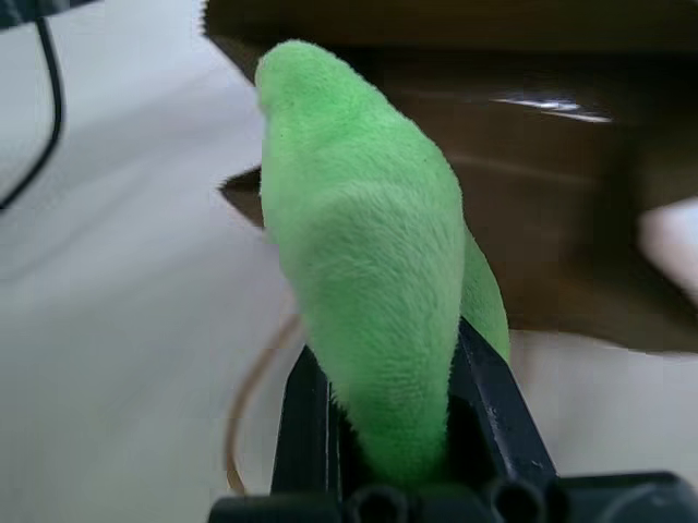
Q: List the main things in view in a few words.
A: Fuzzy green item, black gripper, brown paper bag or box, cords, white surface
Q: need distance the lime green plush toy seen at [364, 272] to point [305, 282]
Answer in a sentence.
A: It's about 9 millimetres.
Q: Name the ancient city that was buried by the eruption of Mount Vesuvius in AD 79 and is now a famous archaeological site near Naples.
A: The city was Pompeii.
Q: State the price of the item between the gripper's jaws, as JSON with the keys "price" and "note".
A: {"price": null, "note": "The photo can't show what it cost."}
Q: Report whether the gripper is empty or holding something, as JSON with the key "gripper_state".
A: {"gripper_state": "holding something"}
